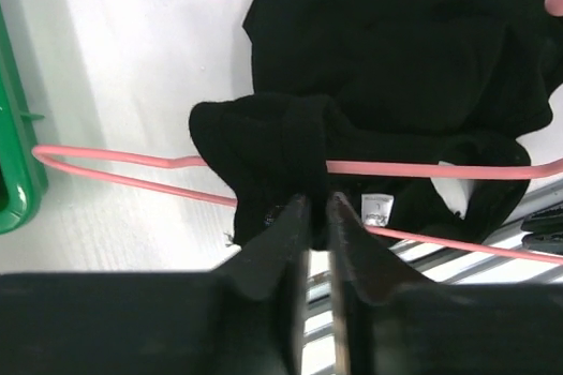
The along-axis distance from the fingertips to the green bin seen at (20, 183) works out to 4.3 cm.
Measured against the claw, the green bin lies left.
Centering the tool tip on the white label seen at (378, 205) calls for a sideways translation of 3.8 cm to the right.
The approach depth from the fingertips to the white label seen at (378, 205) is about 6.3 cm.
